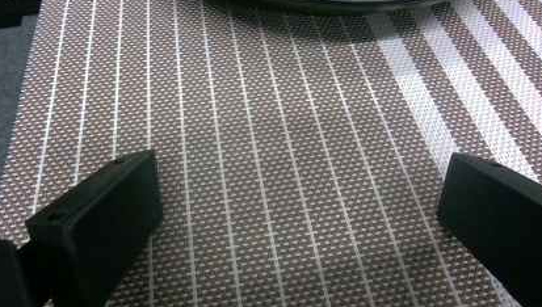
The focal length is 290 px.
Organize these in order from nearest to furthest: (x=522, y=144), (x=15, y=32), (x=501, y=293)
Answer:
1. (x=501, y=293)
2. (x=522, y=144)
3. (x=15, y=32)

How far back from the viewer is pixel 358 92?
0.115 metres

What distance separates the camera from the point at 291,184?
98 millimetres

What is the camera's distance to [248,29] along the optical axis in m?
0.130

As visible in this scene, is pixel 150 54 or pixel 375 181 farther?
pixel 150 54

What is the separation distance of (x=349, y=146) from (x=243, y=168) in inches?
1.57

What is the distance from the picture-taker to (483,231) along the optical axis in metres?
0.070

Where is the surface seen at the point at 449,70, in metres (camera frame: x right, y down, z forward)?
(0.077, -0.036, 0.121)

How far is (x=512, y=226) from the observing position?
0.204 feet

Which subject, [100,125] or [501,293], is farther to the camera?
[100,125]

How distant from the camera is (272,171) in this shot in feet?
0.329

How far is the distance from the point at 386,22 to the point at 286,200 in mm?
99

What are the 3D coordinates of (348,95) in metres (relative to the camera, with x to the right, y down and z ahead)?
(0.031, -0.024, 0.114)

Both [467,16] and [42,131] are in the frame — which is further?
[467,16]

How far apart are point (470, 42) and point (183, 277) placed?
0.500 ft

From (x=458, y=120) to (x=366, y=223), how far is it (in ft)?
0.190

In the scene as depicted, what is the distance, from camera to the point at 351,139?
0.347 feet

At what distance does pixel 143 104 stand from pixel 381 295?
0.352 feet

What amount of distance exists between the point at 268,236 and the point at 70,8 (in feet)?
0.469

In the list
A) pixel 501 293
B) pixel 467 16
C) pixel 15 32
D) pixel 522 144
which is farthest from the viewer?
pixel 15 32

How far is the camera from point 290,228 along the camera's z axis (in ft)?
0.301

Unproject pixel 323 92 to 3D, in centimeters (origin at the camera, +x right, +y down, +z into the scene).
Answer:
(2.1, -2.5, 11.5)

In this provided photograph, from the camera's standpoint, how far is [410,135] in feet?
0.350
